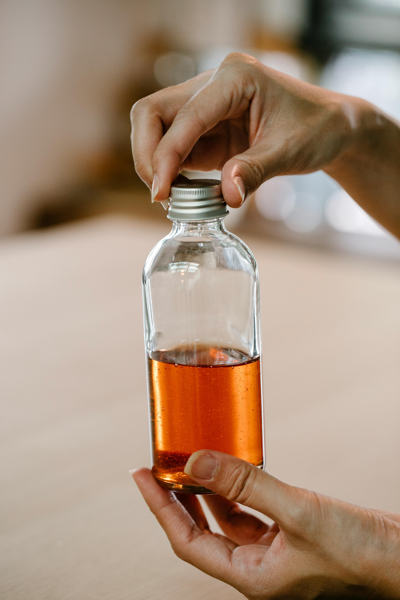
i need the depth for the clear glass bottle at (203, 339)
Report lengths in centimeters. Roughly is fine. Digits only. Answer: 47
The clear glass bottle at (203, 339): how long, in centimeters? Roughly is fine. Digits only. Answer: 15
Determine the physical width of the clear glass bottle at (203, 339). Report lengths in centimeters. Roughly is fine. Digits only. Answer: 5
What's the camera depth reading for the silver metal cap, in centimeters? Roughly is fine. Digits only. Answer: 41
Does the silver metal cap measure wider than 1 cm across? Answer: yes
